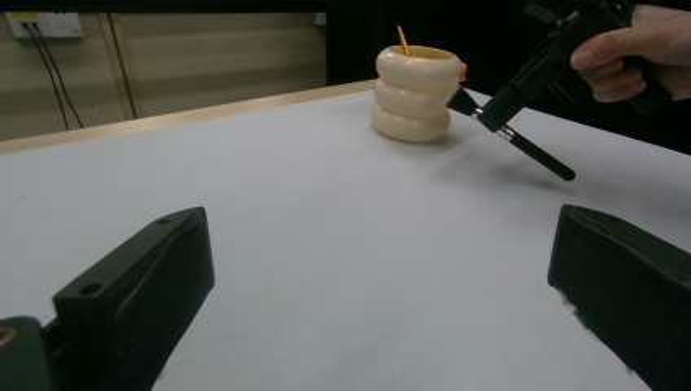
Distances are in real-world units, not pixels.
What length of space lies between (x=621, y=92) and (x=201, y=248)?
37.0cm

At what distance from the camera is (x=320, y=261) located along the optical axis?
0.250 metres

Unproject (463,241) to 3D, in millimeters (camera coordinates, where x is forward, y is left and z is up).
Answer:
(280, -93, -36)

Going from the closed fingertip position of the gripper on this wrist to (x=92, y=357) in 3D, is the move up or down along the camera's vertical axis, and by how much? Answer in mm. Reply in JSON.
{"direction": "down", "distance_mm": 18}

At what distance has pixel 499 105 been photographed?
0.325 m

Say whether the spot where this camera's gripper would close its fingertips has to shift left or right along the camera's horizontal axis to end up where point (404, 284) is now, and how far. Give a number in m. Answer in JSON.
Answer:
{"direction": "right", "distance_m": 0.030}

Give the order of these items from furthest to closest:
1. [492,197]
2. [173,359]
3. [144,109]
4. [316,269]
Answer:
[144,109], [492,197], [316,269], [173,359]

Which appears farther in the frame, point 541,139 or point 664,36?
point 541,139

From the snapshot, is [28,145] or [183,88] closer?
[28,145]

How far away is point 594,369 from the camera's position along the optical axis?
195 millimetres

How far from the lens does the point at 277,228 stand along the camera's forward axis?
0.905 ft

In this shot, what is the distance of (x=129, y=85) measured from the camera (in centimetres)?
134.1

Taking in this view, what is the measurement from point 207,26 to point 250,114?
121.3 centimetres

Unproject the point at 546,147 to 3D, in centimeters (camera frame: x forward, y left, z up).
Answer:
(45.7, -26.1, 6.3)

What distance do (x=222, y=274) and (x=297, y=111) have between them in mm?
318

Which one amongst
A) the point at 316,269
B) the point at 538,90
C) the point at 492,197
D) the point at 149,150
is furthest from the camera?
the point at 149,150

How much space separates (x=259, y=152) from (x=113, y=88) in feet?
4.099

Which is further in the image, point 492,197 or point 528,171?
point 528,171

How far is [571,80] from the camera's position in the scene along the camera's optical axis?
0.997ft

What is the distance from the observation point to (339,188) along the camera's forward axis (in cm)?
33.4

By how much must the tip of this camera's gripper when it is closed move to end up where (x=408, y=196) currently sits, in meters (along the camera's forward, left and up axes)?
(0.217, -0.049, 0.007)

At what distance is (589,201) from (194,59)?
1525mm

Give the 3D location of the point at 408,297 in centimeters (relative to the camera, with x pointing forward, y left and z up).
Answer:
(22.8, -4.0, -6.6)

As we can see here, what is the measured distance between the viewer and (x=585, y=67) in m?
0.277

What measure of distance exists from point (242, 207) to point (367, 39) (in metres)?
1.362

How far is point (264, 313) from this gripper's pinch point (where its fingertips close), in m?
0.127

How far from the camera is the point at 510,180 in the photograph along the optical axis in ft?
1.225
